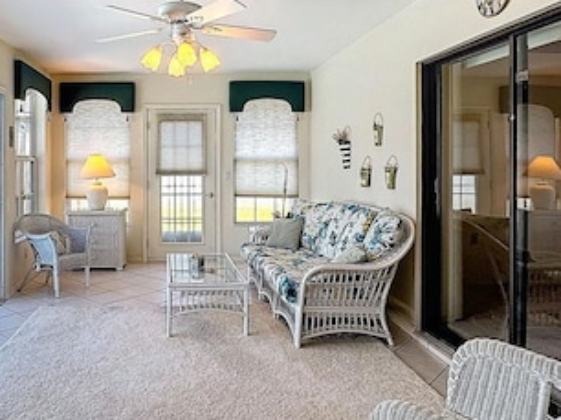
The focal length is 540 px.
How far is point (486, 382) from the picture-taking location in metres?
2.04

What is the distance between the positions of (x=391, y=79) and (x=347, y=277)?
5.54ft

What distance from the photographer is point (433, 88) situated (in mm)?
4162

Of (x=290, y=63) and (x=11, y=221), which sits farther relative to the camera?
(x=290, y=63)

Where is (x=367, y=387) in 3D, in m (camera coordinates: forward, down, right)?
(3.34, 1.00, 0.46)

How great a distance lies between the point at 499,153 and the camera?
11.4 ft

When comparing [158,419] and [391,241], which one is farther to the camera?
[391,241]

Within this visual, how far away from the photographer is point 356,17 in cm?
441

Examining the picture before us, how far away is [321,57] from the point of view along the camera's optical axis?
6.06 m

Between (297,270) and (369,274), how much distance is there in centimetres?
55

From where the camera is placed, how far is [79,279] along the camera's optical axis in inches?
228

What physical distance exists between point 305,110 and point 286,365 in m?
4.05

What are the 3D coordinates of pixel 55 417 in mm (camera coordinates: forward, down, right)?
(2646, 1030, -1127)

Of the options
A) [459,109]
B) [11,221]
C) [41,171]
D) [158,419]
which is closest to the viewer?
[158,419]

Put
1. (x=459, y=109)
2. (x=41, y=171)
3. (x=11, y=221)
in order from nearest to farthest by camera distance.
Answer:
(x=459, y=109) → (x=11, y=221) → (x=41, y=171)

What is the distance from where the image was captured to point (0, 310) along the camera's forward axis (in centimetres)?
443

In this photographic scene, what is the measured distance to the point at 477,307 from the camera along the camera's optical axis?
3864mm

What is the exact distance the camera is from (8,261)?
15.7 ft

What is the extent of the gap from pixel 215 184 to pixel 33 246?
2.59 metres

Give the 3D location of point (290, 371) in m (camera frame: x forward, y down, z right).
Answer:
(3.50, 0.98, 0.03)

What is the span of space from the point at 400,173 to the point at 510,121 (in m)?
1.24

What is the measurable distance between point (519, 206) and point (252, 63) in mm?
3687

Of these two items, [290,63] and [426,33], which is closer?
[426,33]
